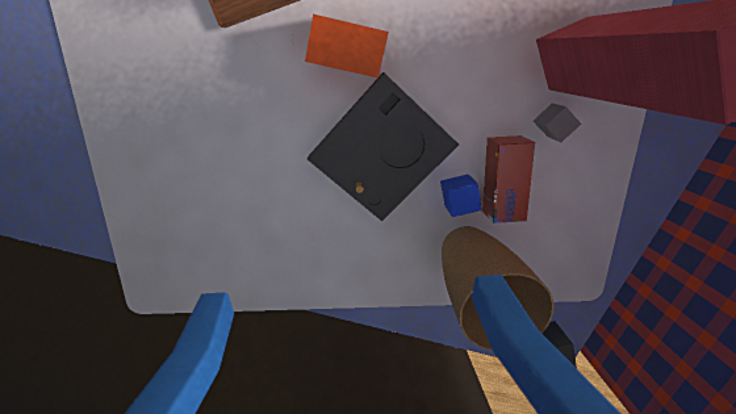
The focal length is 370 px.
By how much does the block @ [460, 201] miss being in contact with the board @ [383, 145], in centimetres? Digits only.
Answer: 1.9
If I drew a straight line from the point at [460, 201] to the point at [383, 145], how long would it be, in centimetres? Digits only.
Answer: 10.2
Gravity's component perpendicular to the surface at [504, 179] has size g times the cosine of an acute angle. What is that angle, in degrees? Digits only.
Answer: 1
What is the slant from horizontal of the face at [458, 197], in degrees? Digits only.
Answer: 0
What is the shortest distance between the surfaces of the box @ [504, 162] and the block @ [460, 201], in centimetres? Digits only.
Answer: 1.3
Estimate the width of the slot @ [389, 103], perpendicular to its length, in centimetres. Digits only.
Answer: 1.1
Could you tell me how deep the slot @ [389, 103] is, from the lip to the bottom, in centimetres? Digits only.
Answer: 0.9
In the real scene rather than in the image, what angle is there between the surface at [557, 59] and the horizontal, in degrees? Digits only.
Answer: 90
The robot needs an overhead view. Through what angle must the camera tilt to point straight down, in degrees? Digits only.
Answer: 24
